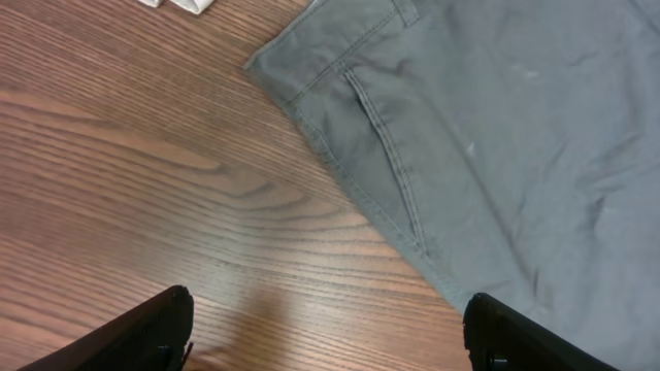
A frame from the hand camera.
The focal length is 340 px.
Tell me how far into the scene the surface at [168, 249] sits, measured from the camera.
0.276 m
Estimate the distance between the camera and the surface at [209, 233].
0.274 m
How far apart are the surface at [494, 206] and the surface at [593, 189] in real space, point to point?
0.085 m
Give me the depth of the surface at [572, 69].
0.255 m
How far into the scene is the surface at [494, 206], counting from the camera?
0.281 m
What's the depth of the surface at [593, 189] in this frame?
0.279 m
Is the surface at [424, 51] less than 0.3 m out from the lens?
Yes
